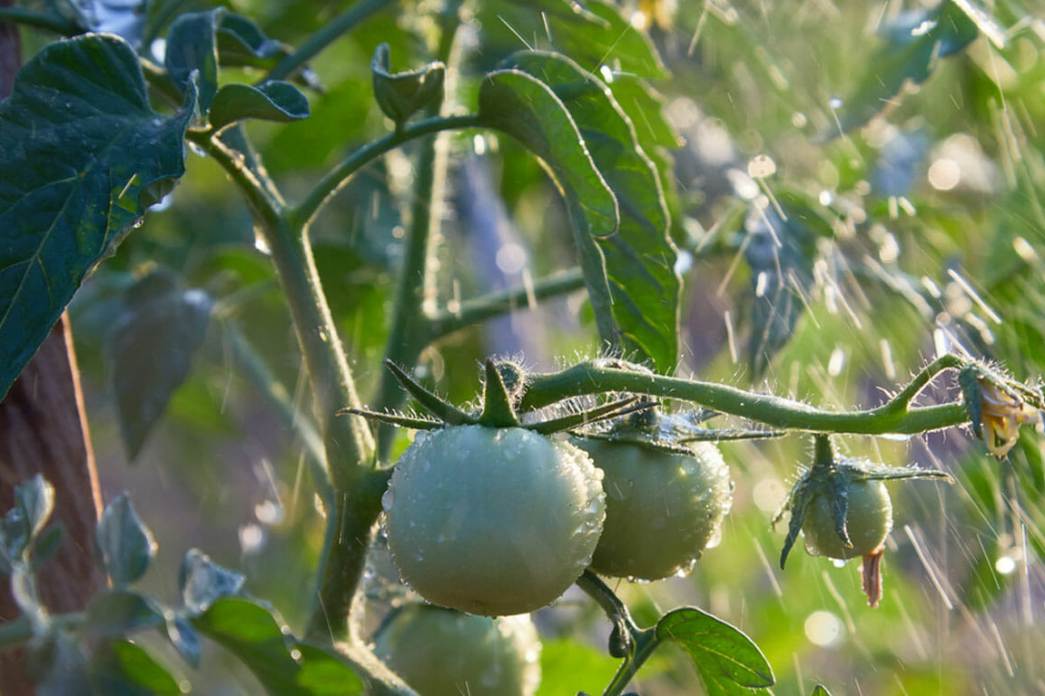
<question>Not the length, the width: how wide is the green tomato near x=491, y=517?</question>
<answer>4.4 centimetres</answer>
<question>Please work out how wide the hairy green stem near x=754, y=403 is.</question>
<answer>0.5 centimetres</answer>
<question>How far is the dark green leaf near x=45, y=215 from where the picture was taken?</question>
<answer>30.0 centimetres</answer>
